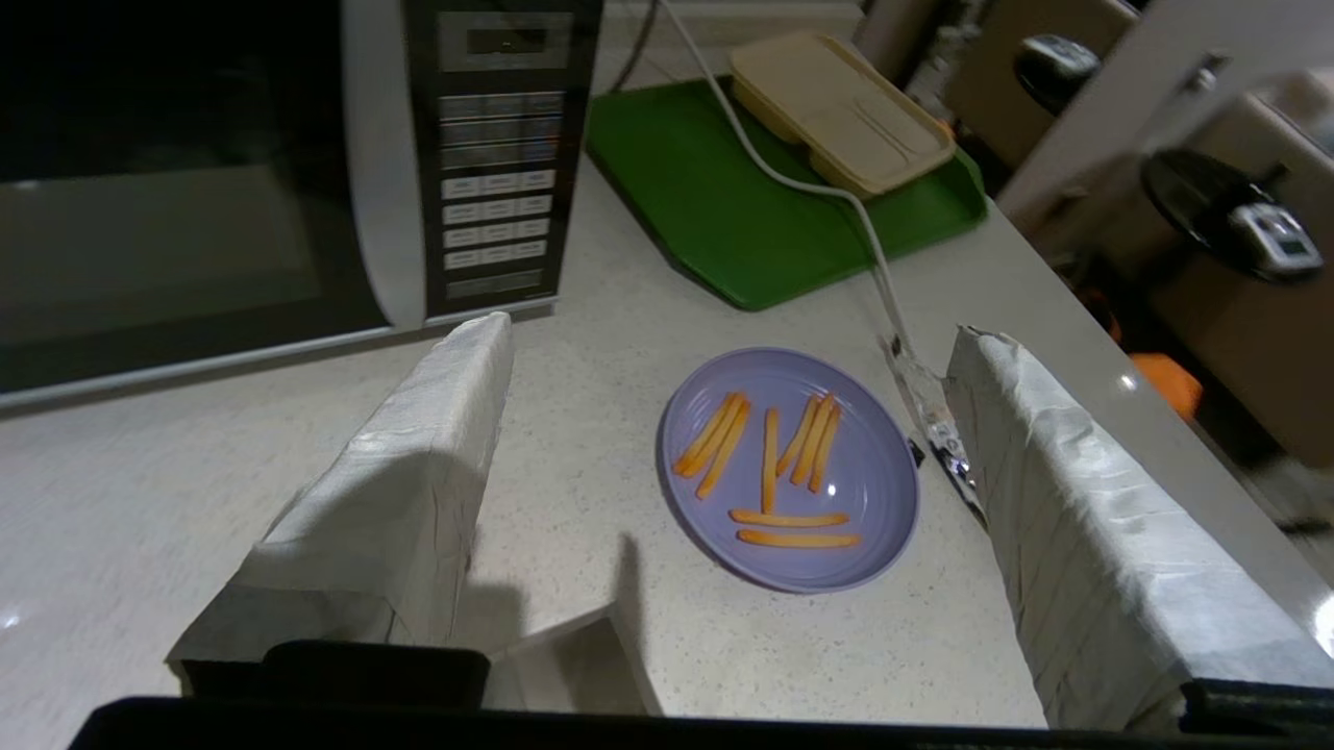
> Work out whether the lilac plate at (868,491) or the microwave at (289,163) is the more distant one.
The lilac plate.
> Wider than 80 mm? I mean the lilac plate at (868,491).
Yes.
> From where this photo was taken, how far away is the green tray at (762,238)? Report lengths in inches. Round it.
Roughly 23 in.
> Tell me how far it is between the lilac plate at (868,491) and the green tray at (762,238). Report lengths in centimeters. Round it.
I get 24 cm.
